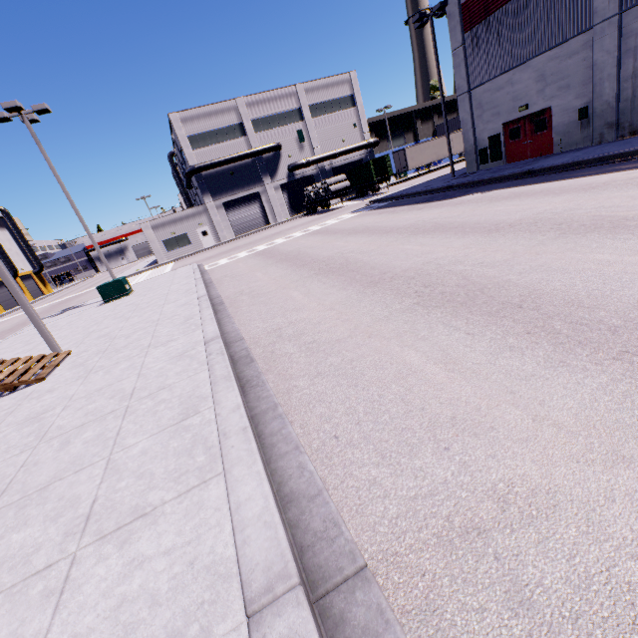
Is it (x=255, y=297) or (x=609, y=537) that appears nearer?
(x=609, y=537)

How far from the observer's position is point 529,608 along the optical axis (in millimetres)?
1669

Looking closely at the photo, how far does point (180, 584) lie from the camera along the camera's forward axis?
207 cm

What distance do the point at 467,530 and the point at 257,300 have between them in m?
7.88

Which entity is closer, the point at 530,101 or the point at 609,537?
the point at 609,537

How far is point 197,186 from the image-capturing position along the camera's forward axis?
1555 inches

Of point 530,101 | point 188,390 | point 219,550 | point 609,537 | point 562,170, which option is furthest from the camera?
point 530,101

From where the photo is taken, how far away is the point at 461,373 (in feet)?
11.7

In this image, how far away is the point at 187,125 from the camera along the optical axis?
37281mm

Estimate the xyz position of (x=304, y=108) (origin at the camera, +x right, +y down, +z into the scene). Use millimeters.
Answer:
(-1873, -27326, 41344)

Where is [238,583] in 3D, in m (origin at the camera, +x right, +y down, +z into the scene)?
(-0.49, 1.63, 1.97)

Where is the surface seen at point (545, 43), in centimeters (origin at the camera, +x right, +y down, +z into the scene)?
(1147, -1395, 1614)

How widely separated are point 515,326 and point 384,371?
1769mm

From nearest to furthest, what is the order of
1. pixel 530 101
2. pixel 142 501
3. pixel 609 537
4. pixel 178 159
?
pixel 609 537
pixel 142 501
pixel 530 101
pixel 178 159

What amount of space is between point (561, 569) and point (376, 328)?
3.69 metres

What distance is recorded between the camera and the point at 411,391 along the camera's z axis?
11.6 ft

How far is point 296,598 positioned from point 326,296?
20.3 feet

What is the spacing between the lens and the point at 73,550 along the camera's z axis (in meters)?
2.59

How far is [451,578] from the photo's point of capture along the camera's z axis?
6.19 feet

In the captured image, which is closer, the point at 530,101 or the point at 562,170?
the point at 562,170

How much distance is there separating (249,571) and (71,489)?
8.37 feet

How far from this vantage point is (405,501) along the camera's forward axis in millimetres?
2400

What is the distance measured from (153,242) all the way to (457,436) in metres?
42.9
